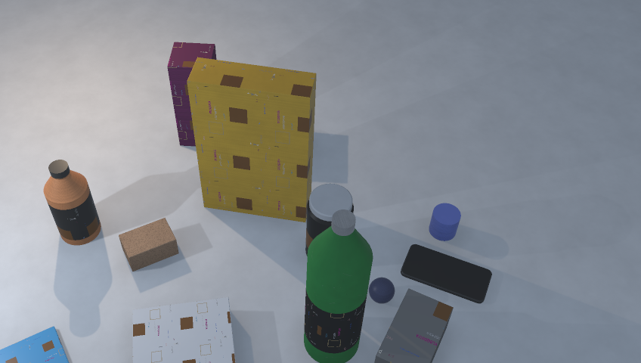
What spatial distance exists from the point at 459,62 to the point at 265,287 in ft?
2.393

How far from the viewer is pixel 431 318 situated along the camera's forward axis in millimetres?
1072

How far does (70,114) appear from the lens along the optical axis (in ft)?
4.686

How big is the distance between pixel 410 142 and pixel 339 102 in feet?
0.588

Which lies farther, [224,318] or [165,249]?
[165,249]

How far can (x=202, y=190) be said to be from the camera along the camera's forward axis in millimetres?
1247

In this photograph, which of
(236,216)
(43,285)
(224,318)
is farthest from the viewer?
(236,216)

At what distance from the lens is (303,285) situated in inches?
46.50

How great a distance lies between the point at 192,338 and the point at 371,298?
0.295 m

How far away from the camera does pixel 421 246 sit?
48.54 inches

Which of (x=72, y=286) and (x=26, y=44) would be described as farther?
(x=26, y=44)

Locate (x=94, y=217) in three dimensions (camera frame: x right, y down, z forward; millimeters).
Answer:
(-387, 61, 1202)

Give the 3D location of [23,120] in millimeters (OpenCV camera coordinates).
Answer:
(-596, -122, 1412)

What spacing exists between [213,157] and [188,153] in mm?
208

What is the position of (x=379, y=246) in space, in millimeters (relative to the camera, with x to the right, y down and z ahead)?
(103, 114, 1241)

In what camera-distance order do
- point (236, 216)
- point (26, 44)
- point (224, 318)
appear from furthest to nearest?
point (26, 44) > point (236, 216) > point (224, 318)

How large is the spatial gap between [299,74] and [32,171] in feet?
1.924

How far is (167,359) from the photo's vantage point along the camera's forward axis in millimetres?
1038

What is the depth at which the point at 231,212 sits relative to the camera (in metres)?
1.277

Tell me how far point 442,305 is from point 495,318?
0.405ft

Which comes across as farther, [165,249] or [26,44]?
[26,44]

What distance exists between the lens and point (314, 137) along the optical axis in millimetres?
1413

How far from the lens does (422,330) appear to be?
105.8 centimetres
